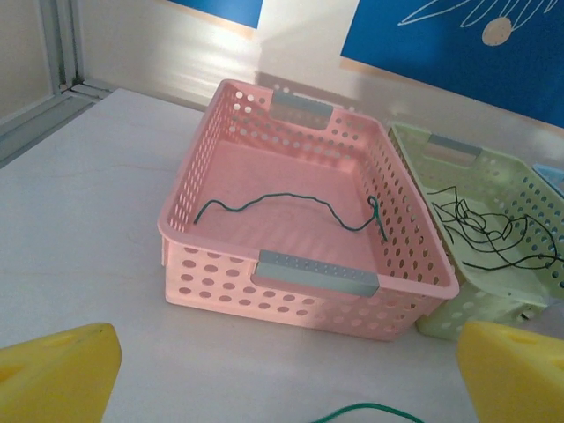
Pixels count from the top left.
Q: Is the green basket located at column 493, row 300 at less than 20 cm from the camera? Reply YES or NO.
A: NO
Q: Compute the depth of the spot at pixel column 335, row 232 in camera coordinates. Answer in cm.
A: Close to 38.0 cm.
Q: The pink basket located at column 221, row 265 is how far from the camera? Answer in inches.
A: I'd say 8.9 in.
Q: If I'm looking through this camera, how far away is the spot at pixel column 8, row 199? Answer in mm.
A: Its depth is about 298 mm.
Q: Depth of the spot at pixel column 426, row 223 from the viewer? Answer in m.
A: 0.293 m, roughly.
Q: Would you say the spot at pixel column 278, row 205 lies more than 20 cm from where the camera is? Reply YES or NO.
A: YES
